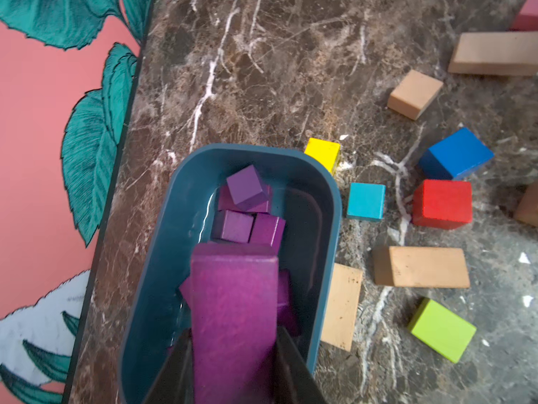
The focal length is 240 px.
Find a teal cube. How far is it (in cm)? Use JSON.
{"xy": [366, 200], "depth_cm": 22.0}
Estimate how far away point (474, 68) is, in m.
0.216
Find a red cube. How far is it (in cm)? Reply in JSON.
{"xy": [441, 204], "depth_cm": 18.4}
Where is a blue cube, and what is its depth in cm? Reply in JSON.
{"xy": [455, 154], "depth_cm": 18.9}
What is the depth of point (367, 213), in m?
0.218
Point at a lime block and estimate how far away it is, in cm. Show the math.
Pixel: (441, 329)
Opposite edges: (430, 347), (452, 312)
Size in pixels = √((452 - 430)² + (347 - 312)²) = 41 px
Real size ≈ 2.9 cm
Distance = focal length · real size / size in pixels = 240 · 2.9 / 41 = 17.0 cm
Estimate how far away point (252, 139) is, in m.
0.300
